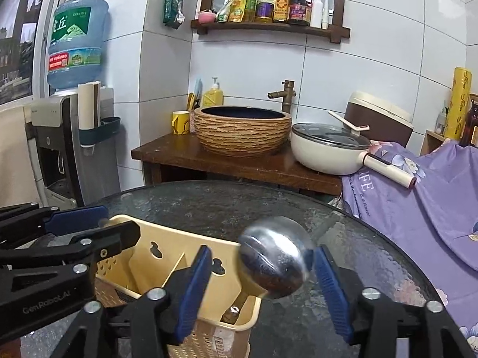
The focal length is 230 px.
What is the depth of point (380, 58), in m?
0.863
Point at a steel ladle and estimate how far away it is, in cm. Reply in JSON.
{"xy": [275, 256], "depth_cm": 11.1}
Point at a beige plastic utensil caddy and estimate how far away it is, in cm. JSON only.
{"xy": [221, 344], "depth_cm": 12.3}
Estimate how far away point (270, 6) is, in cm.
79.4
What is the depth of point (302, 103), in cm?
104.5
